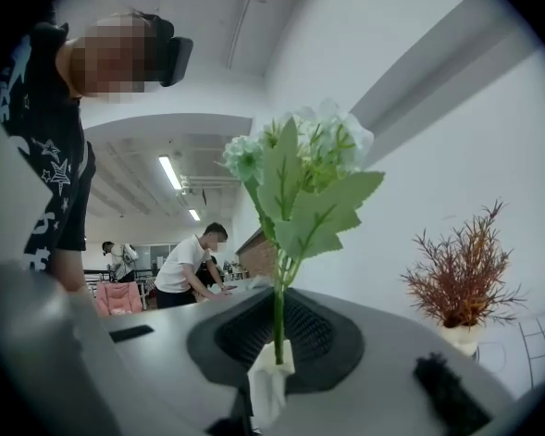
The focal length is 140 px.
Query: Please identify which of pixel (385, 290) and pixel (202, 194) is nearest the camera.
Result: pixel (385, 290)
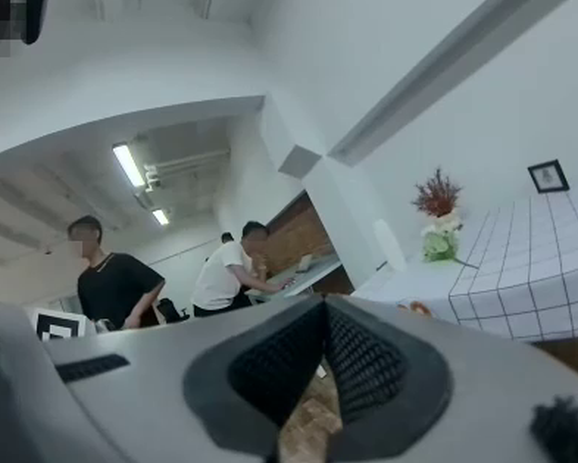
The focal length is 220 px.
Query: Please identify which of pixel (474, 3) and pixel (225, 155) is nearest the camera.
Result: pixel (474, 3)
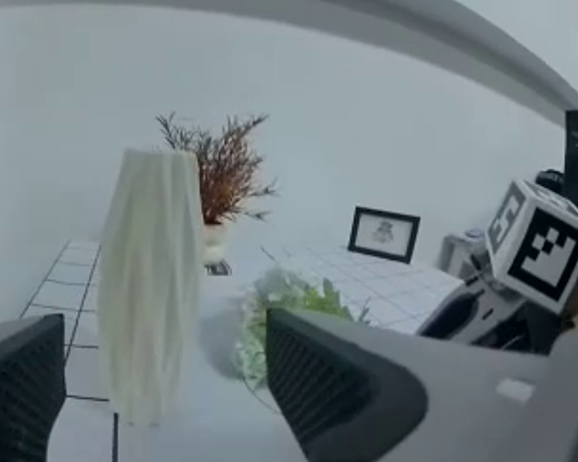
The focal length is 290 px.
Query: Please identify which of the flowers seen at (253, 322) and pixel (31, 21) is nearest the camera.
Result: flowers seen at (253, 322)
